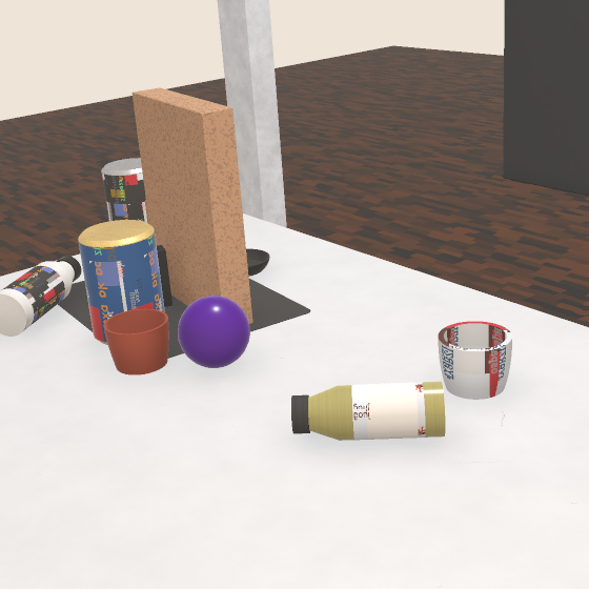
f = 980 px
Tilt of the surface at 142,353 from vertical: 8 deg
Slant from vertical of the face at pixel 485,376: 6 deg
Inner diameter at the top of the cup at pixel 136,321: 5.6 cm
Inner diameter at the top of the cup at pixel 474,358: 5.2 cm
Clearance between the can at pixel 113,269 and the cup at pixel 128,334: 1.2 cm
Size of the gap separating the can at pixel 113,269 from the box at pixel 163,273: 3.2 cm
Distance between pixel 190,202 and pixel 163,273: 10.4 cm
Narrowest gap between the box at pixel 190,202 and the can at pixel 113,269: 3.9 cm
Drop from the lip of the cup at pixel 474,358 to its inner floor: 4.4 cm
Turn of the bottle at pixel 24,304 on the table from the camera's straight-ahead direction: 17 deg
